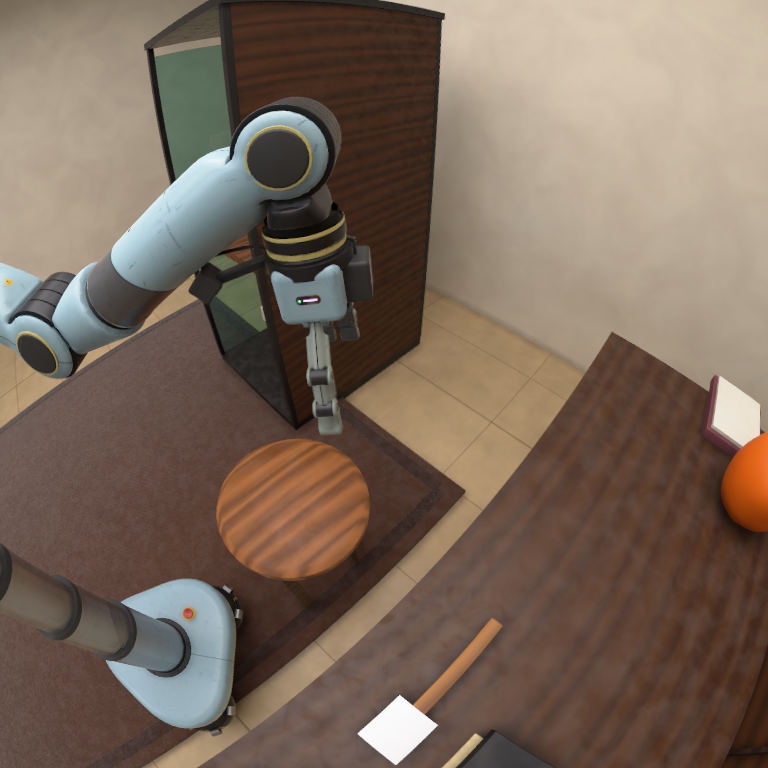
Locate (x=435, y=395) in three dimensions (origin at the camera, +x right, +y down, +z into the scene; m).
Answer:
(0.263, 0.059, 1.976)

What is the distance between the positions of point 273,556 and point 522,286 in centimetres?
194.3

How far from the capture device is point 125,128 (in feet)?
7.829

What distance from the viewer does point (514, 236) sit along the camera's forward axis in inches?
77.82

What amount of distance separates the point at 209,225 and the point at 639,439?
74.6cm

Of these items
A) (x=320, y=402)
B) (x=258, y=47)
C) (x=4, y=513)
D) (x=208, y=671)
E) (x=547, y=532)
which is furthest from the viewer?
(x=4, y=513)

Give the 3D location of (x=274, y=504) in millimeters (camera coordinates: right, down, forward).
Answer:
(-270, 297, 903)

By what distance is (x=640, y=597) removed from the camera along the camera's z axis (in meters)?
0.422

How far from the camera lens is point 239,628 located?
1.149 meters

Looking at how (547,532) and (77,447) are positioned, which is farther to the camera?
(77,447)

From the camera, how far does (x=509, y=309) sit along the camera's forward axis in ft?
7.494

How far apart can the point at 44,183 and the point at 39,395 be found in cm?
185.7

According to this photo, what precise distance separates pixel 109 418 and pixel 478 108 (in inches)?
102.80

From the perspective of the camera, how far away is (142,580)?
4.027 feet

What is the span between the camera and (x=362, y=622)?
121.4 cm

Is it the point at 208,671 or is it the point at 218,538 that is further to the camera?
the point at 218,538

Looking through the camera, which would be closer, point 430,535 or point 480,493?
point 430,535

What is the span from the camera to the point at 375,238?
1.504 m

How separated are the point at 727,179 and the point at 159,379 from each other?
301.9 centimetres

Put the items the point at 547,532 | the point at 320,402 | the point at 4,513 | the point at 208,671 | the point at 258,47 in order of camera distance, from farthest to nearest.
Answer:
the point at 4,513 → the point at 208,671 → the point at 258,47 → the point at 547,532 → the point at 320,402

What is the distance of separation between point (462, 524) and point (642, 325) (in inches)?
53.08

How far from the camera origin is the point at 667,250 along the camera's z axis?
1.391 metres

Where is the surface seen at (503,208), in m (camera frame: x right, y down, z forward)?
(0.656, -0.963, 1.922)
